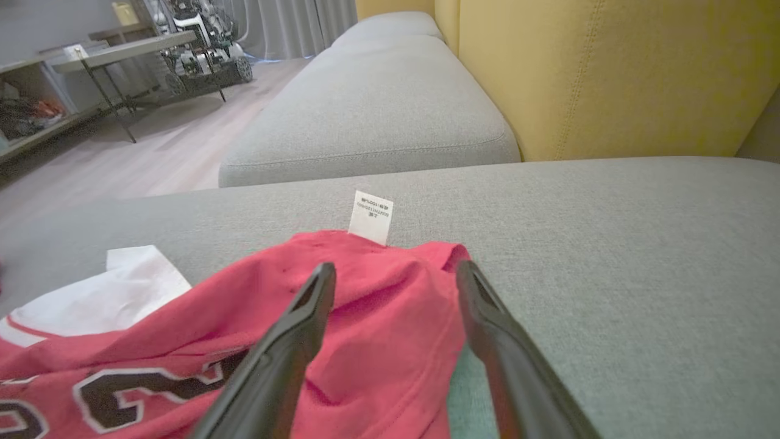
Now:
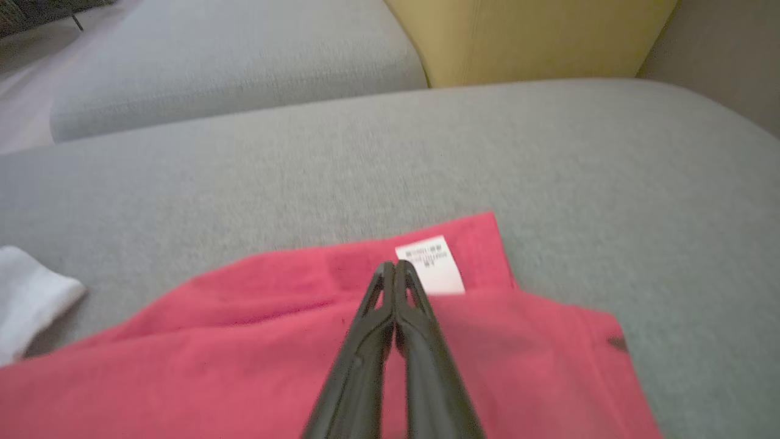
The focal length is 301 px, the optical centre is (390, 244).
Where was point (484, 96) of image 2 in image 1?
[583, 169]
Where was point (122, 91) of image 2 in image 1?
[278, 152]
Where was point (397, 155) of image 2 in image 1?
[511, 214]
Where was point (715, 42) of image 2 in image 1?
out of view
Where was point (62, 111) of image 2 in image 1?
[232, 164]
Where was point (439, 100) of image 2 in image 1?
[542, 172]
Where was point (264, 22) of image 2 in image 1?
[386, 106]
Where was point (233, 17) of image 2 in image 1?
[362, 102]
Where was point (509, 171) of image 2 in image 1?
[615, 233]
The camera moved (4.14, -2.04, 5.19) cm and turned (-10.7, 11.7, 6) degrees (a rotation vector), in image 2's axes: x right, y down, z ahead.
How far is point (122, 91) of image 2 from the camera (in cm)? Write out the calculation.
In image 1: (278, 152)
Lens distortion: too large to triangulate
Depth by eye ≈ 38.4 cm
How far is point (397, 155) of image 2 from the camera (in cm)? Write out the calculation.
In image 1: (511, 214)
Lens distortion: small
Corrected for the turn = (511, 214) rotated by (10.7, -11.7, -6) degrees = (441, 150)
Disparity in x = 441 - 397 = 44 px
Pixels from centre = 441 - 390 = 51 px
Depth = (focal length · move right - pixels from centre · move ahead) / disparity = (301 · 4.14 - 51 · 5.19) / 44 = (1246.14 - 264.69) / 44 = 981.45 / 44 = 22.3 cm
